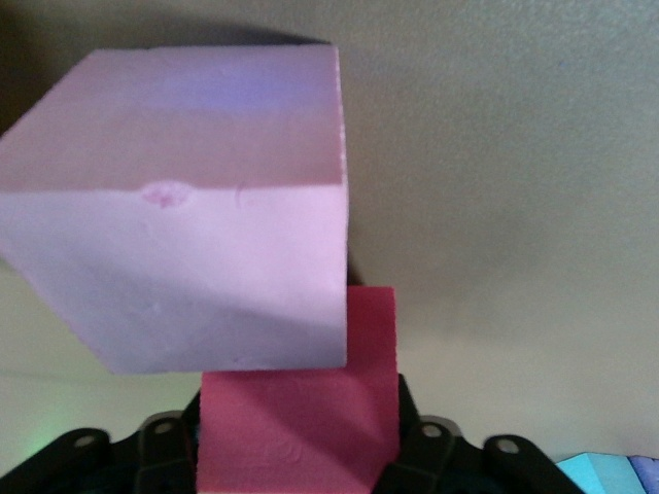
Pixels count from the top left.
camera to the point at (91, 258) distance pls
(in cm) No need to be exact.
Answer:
Depth: 7 cm.
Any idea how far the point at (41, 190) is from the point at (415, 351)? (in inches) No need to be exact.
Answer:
About 8 in apart.
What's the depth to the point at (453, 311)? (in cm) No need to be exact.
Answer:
20 cm.
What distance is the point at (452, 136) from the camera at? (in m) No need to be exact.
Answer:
The camera is 0.12 m from the point at (452, 136).
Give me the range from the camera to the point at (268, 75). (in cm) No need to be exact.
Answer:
About 9 cm from the camera.
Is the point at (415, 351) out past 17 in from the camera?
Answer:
No
